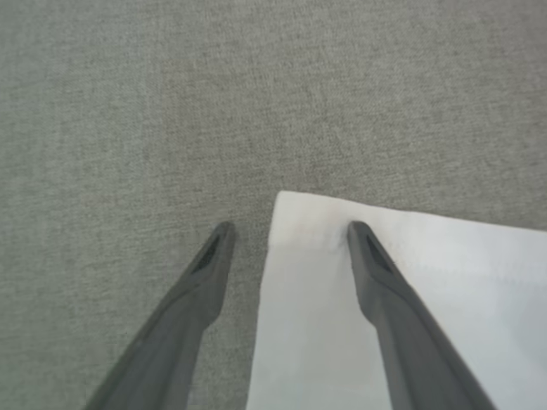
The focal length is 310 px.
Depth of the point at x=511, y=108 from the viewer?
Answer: Its depth is about 9.5 centimeters.
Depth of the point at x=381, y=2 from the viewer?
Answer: Its depth is about 10.7 centimeters.
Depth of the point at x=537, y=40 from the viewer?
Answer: Its depth is about 9.9 centimeters.
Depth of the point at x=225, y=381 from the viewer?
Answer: Its depth is about 9.3 centimeters.
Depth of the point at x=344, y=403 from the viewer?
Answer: Its depth is about 9.1 centimeters.
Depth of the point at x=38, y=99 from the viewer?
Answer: Its depth is about 11.3 centimeters.
